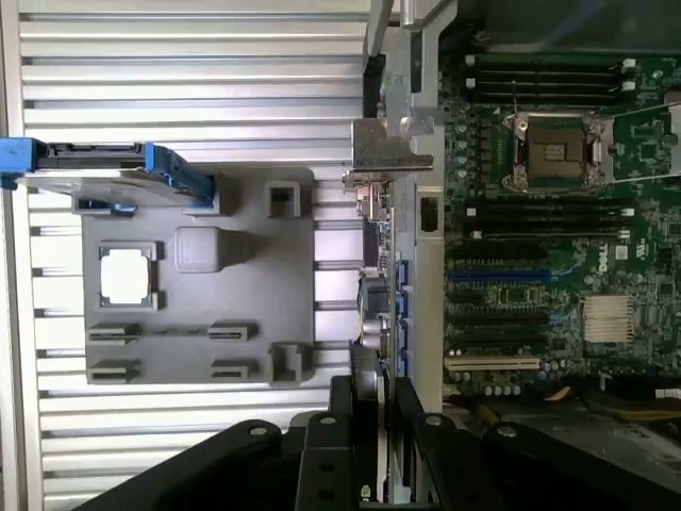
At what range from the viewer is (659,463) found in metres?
0.292

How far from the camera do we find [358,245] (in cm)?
41.1

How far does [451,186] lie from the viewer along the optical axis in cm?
38.9

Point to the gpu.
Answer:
(372, 308)

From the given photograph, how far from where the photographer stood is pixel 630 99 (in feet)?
1.277

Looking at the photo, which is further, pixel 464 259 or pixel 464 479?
pixel 464 259

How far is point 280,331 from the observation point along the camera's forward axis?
40.4 centimetres

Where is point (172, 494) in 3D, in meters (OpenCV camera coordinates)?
(-0.031, 0.044, 0.077)

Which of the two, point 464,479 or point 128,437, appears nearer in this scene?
point 464,479

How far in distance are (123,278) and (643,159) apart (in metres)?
0.496

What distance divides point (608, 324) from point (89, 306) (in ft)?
1.606

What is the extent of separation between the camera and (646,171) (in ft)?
1.287

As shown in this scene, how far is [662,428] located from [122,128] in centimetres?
55.1

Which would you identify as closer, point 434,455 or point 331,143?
point 434,455

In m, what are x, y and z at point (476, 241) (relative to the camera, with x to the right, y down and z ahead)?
(0.127, -0.018, 0.391)

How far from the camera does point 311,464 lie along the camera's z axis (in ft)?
0.278

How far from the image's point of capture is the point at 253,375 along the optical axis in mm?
389

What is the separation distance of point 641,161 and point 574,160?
66 mm
